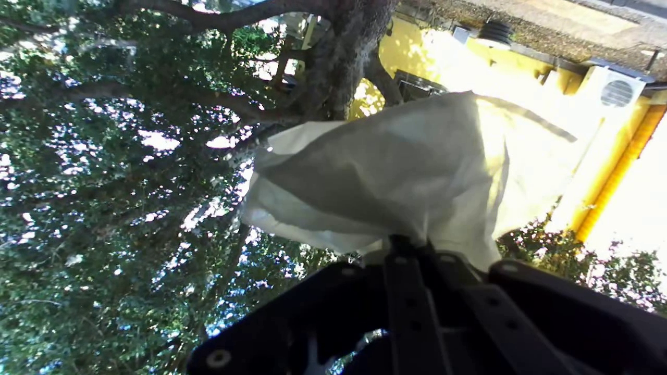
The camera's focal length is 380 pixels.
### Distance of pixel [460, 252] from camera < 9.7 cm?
No

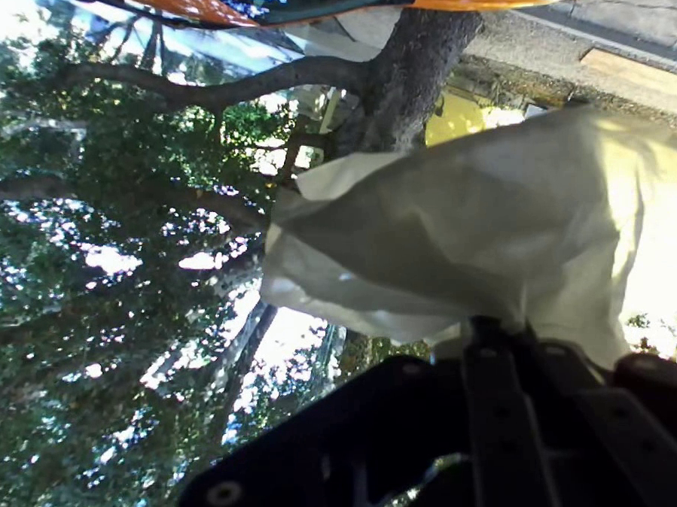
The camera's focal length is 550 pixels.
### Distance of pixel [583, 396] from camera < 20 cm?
Yes

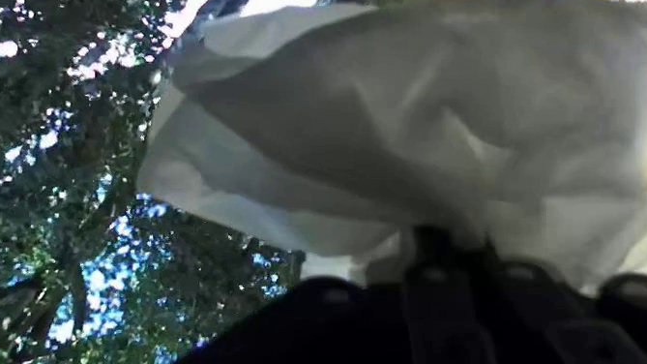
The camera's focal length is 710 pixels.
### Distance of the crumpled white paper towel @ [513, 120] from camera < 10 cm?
No

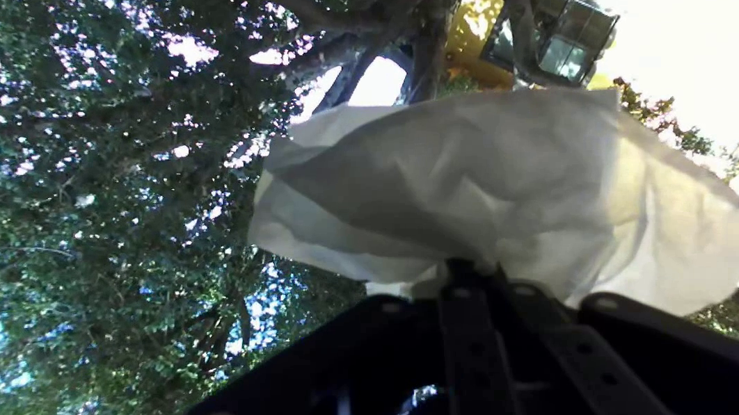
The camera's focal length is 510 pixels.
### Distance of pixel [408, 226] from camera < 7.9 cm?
No

